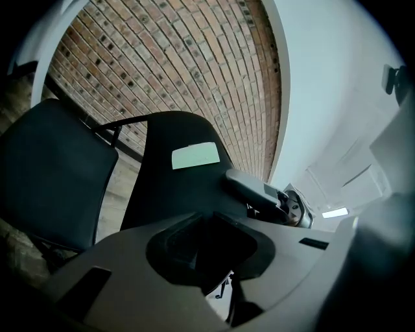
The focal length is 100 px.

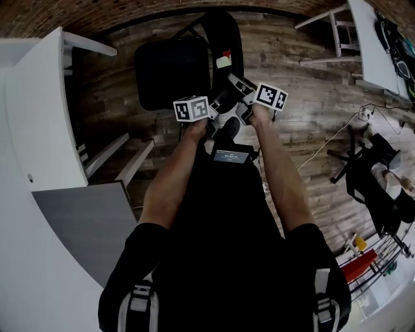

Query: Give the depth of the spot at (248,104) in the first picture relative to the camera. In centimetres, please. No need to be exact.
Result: 65
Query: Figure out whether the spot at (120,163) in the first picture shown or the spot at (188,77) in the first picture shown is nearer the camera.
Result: spot at (188,77) in the first picture shown
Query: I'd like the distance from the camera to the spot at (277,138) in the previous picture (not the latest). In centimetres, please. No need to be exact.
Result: 99
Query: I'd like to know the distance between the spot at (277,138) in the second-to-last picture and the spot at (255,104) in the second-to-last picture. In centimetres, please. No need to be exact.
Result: 58
